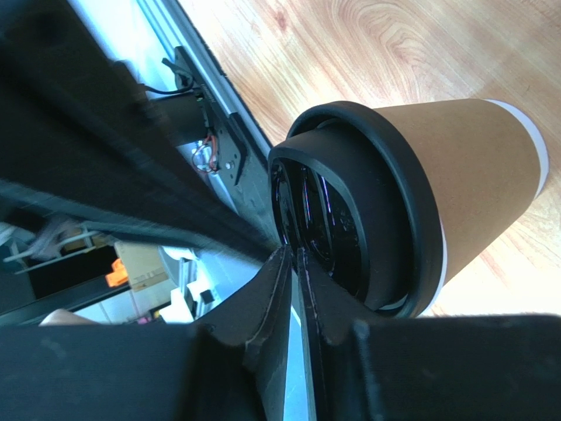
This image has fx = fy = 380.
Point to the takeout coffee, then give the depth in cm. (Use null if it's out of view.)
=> (466, 175), 12.3 centimetres
